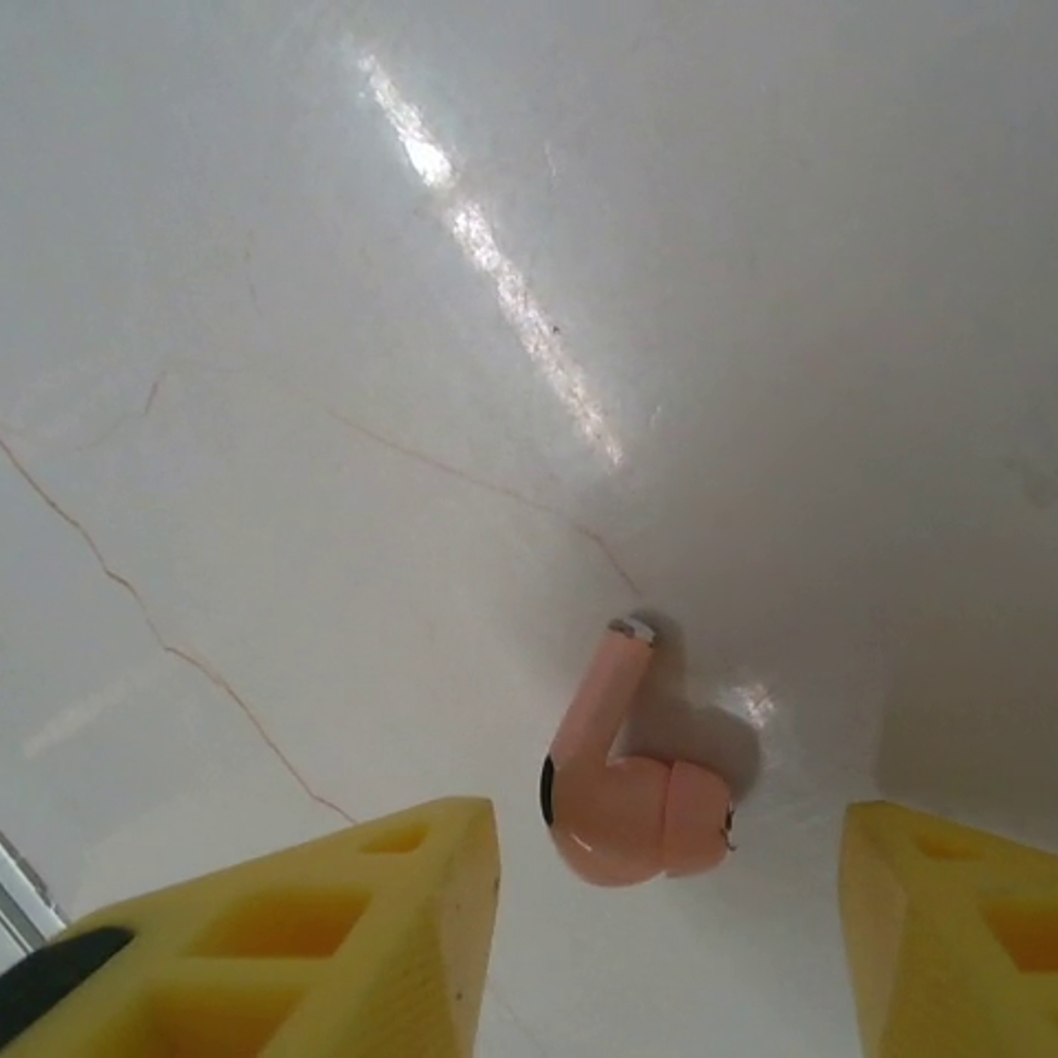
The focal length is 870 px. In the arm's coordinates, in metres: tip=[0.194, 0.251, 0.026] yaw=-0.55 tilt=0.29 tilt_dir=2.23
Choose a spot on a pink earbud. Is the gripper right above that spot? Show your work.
Pink earbud: pixel (629, 821)
Spot straight below the gripper: (688, 793)
Error right in the picture ≈ -0.006 m
Error up in the picture ≈ -0.003 m
Picture right, in the arm's axes = (cos(yaw), sin(yaw)) = (cos(-0.55), sin(-0.55)) = (0.853, -0.523)
Picture up, in the arm's axes = (-sin(yaw), cos(yaw)) = (0.523, 0.853)
Move = error right × picture right + error up × picture up = -0.006 × (0.853, -0.523) + (-0.003) × (0.523, 0.853) = (-0.007, 0.001) m
Goal = tip + move = (0.194, 0.251) + (-0.007, 0.001) = (0.187, 0.252) m
Distance to move = √((-0.007)² + 0.001²) = 0.007 m
Lined up (within 0.02 m)? 0.007 < 0.02, so yes
